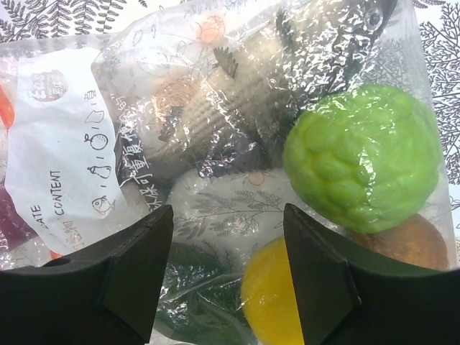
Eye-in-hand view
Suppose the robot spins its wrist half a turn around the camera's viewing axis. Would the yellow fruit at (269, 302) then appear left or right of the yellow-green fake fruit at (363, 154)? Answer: right
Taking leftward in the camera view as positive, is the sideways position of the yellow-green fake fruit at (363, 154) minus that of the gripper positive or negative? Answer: negative
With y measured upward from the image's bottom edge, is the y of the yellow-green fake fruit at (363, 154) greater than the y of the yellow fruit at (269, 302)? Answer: yes
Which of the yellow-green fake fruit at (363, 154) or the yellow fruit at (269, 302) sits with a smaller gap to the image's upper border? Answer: the yellow-green fake fruit
